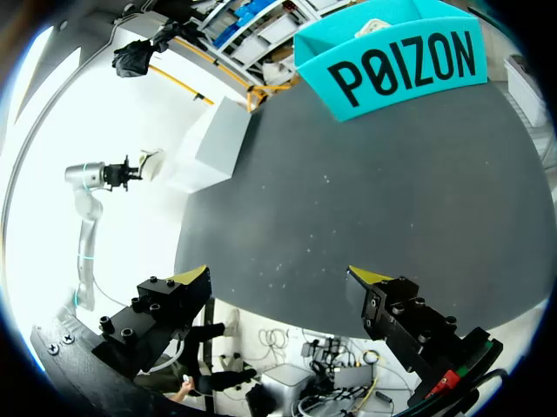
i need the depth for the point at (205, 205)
Approximately 64.6 centimetres.
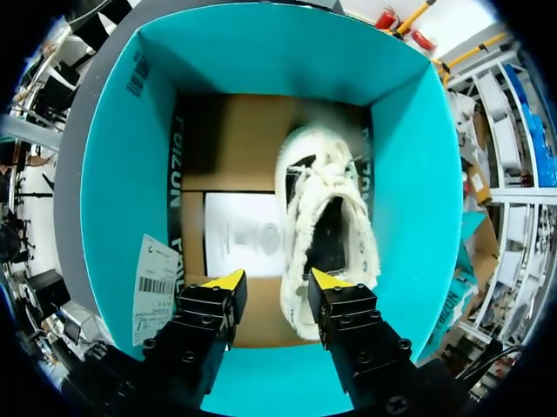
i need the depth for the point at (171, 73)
Approximately 14.1 centimetres.
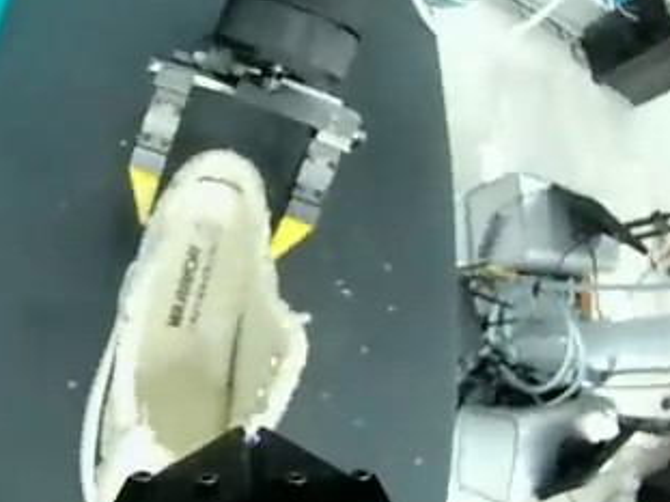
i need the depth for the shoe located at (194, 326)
Approximately 27.0 centimetres.
